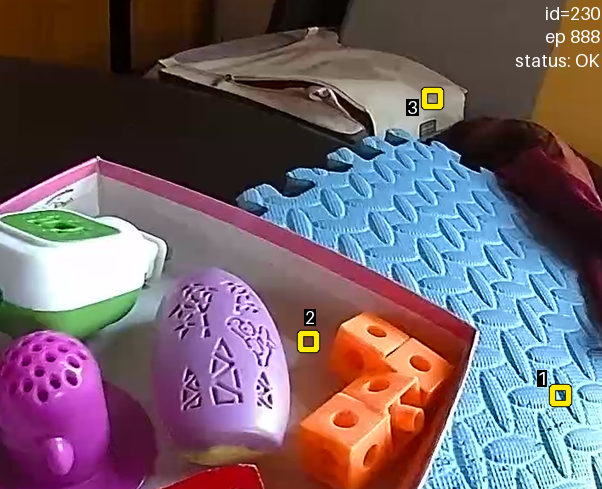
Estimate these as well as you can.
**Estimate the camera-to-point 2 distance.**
Approximately 7.7 in

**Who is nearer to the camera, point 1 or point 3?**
Point 1

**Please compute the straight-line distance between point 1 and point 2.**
Approximately 4.8 in

